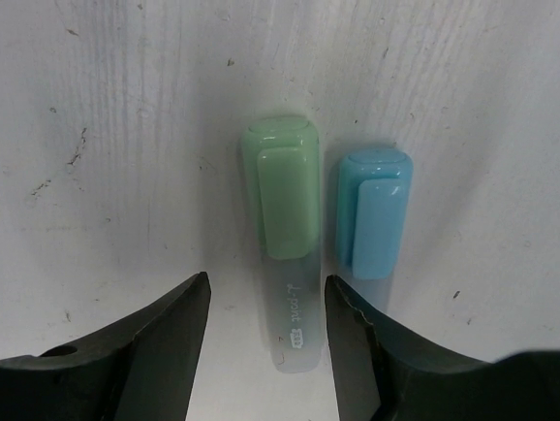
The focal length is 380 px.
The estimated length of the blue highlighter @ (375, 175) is 47 mm.
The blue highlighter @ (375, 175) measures 22 mm across.
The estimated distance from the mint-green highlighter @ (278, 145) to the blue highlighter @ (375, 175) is 32 mm.
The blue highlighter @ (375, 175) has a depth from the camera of 118 mm.
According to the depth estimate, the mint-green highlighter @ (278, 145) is 110 mm from the camera.
